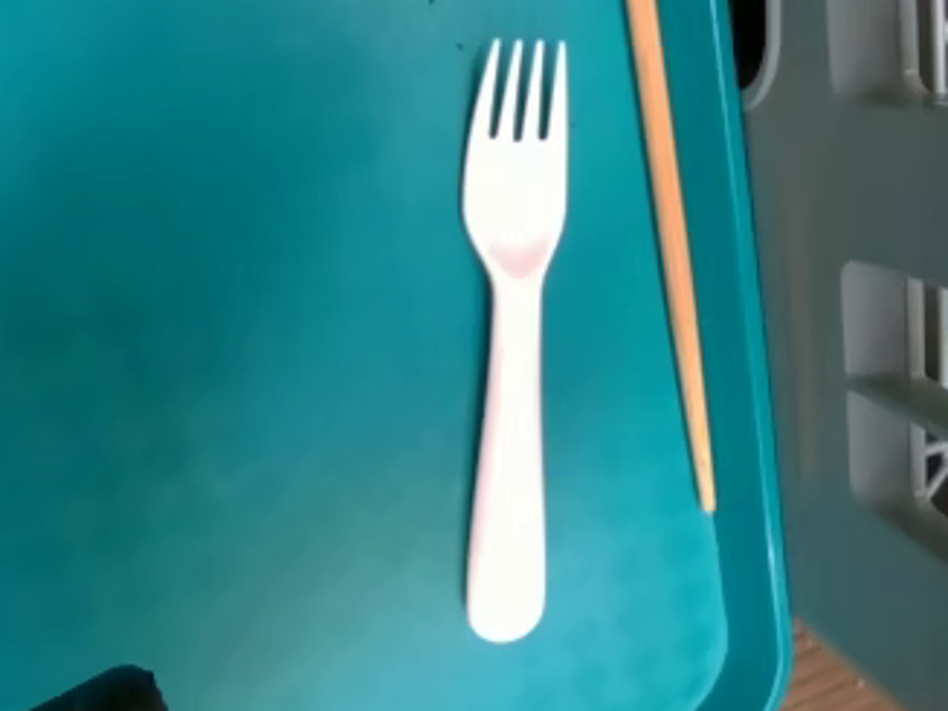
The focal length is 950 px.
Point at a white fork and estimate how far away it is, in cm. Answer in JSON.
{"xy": [517, 155], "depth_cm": 22.7}
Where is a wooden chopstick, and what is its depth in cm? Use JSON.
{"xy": [647, 68], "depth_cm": 23.2}
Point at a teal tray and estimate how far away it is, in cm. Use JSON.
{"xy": [91, 309], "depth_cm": 21.2}
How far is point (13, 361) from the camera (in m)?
0.210
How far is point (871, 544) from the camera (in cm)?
23.6
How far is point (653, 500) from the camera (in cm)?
27.5
